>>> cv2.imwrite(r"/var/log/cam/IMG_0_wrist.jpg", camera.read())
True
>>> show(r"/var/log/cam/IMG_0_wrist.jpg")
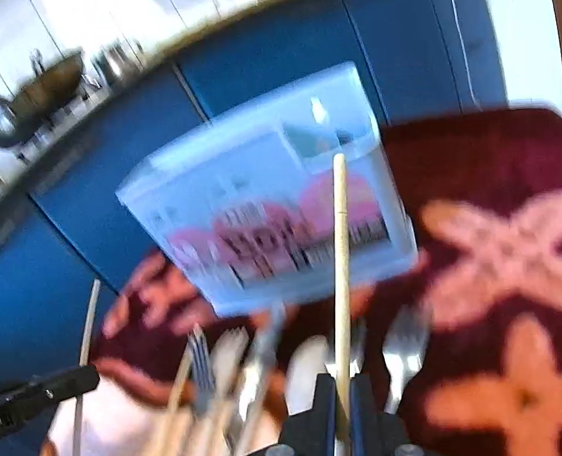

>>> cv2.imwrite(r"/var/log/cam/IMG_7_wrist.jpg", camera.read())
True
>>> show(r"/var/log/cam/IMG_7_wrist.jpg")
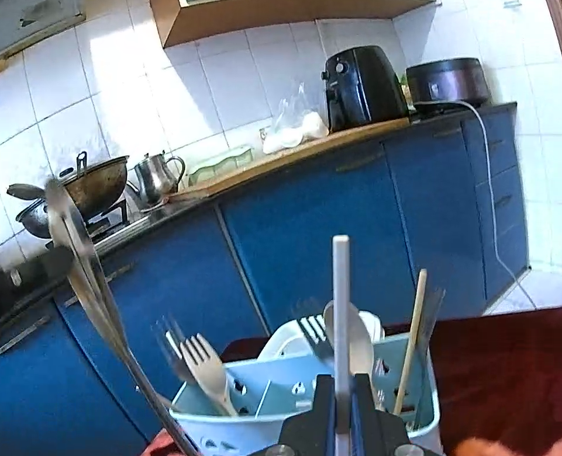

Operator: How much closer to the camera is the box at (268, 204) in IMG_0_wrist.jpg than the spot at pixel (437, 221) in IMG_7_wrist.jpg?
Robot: 79.7 cm
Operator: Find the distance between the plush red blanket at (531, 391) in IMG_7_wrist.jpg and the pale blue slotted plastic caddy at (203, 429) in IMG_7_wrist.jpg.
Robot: ~30.9 cm
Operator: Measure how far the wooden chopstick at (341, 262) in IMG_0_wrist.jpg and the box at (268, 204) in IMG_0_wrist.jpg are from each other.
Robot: ~10.7 cm
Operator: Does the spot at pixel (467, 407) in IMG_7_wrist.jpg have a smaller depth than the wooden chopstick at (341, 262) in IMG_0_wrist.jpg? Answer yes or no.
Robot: No
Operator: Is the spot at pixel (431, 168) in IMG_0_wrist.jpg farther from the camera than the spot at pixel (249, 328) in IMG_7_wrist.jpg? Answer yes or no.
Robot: No
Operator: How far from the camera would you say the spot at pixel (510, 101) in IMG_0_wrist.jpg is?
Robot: ~131.3 cm
